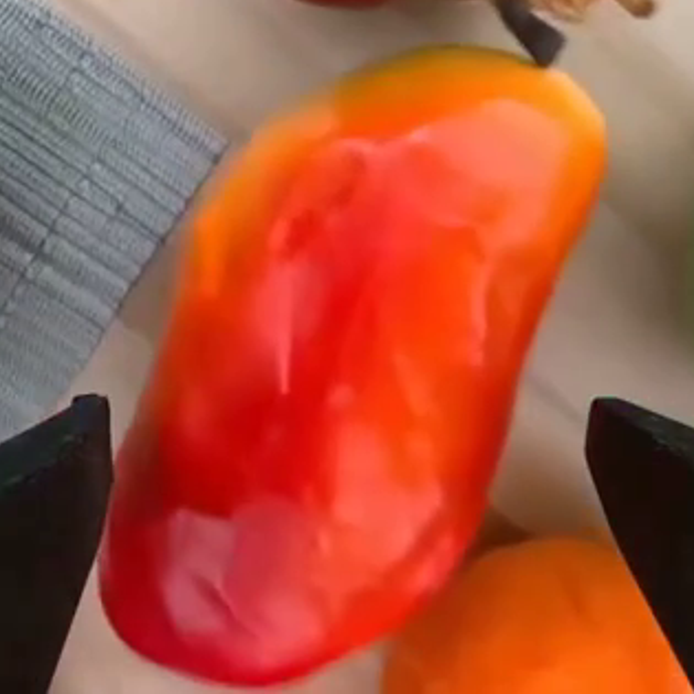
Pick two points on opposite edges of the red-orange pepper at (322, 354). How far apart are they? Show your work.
Actual size ≈ 4.5 cm
Endpoints: (177, 303), (507, 420)
Apparent size = √((507 - 177)² + (420 - 303)²) = 350 px
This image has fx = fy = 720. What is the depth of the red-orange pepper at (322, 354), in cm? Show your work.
Depth = focal length × actual size / apparent size = 720 × 4.5 / 350 = 9.3 cm
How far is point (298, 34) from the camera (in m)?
0.133
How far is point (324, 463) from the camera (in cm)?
8.5
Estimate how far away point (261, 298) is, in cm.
8.7
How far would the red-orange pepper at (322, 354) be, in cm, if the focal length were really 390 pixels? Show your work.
Depth = focal length × actual size / apparent size = 390 × 4.5 / 350 = 5.0 cm
